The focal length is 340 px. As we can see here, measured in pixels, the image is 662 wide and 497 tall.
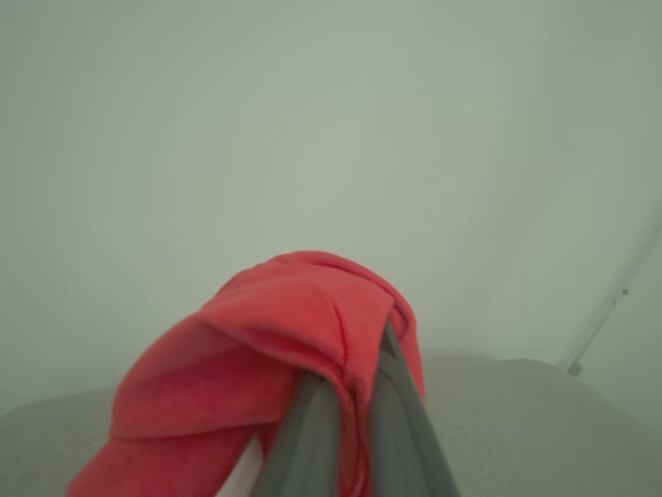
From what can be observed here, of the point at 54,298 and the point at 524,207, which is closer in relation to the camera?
the point at 54,298

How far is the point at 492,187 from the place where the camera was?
565mm

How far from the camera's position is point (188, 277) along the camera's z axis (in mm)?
471

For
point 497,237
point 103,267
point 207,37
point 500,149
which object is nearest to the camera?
point 207,37

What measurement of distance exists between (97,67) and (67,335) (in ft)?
1.06

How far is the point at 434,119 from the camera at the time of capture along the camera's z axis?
48.5 cm

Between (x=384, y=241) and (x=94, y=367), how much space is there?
0.46 m

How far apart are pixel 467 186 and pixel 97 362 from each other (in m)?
0.61

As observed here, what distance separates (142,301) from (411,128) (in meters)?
0.43

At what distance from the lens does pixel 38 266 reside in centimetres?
39.8

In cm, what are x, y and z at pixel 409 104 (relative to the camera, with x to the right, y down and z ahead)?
(10.5, -19.3, 46.6)

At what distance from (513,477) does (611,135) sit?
0.60 meters

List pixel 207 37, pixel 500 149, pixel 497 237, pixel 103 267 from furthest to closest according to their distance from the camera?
1. pixel 497 237
2. pixel 500 149
3. pixel 103 267
4. pixel 207 37

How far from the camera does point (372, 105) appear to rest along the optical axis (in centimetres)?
45.1

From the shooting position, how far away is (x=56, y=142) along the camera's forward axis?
1.184 feet

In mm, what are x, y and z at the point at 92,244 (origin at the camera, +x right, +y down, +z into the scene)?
(-281, -5, 412)

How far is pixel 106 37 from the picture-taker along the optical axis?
0.34 m

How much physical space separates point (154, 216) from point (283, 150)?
0.582ft

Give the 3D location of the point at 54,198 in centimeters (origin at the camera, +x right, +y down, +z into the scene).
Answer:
(-29.7, -5.3, 37.8)

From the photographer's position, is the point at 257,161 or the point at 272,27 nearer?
the point at 272,27

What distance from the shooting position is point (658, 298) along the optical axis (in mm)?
750

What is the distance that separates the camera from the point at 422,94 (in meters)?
0.47
